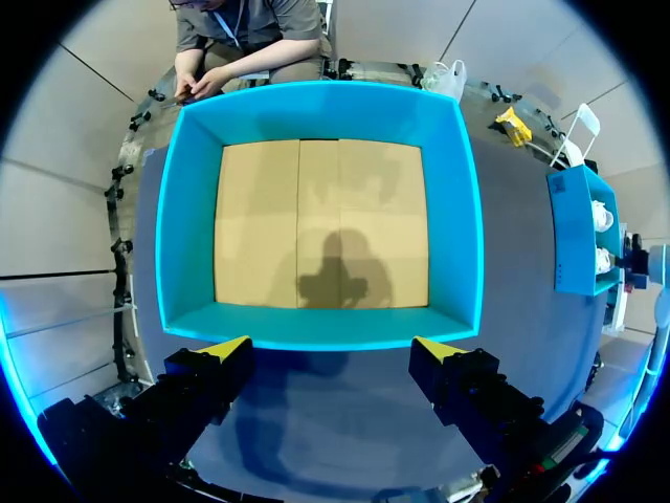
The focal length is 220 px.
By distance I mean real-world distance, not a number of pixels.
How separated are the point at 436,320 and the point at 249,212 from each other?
1.050 feet

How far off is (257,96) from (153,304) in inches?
16.72

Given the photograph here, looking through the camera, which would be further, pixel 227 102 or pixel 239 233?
pixel 239 233

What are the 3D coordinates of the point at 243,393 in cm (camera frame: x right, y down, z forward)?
(-17.1, 26.1, 34.0)

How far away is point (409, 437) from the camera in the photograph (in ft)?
1.123

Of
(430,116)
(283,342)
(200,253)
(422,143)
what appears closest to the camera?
(283,342)

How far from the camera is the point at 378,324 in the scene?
0.855ft

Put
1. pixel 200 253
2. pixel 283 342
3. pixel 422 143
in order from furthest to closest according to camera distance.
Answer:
pixel 422 143 → pixel 200 253 → pixel 283 342

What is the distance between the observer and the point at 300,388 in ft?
1.118

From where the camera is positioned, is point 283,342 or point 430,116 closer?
point 283,342

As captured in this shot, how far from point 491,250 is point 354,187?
28.7 cm

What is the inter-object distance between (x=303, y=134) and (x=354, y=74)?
4.401ft

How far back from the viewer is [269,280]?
336 millimetres

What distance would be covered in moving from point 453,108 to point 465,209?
0.134 m

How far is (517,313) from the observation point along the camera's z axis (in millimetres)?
346

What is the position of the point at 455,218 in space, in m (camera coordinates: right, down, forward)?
(0.159, -0.049, 0.253)

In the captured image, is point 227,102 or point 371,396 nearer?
point 227,102

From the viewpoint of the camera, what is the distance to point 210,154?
0.299 meters

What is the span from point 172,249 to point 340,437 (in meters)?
0.450

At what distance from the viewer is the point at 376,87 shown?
20.3 cm

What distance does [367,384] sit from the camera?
1.122 feet

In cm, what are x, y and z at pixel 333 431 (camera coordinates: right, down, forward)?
(0.1, 34.7, 34.1)

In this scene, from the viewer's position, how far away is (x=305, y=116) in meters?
0.272
